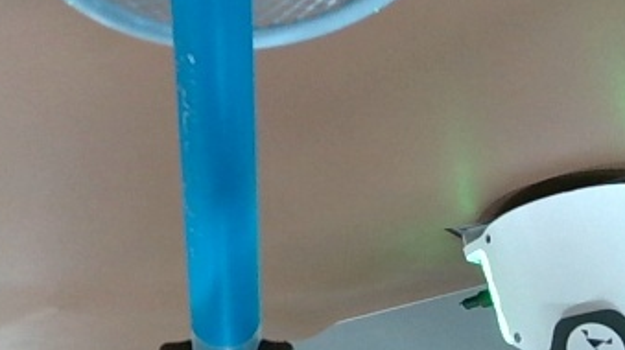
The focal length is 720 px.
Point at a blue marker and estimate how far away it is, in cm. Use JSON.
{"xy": [212, 118], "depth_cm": 13.3}
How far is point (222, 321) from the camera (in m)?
0.149
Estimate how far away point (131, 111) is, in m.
0.386
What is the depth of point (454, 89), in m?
0.394
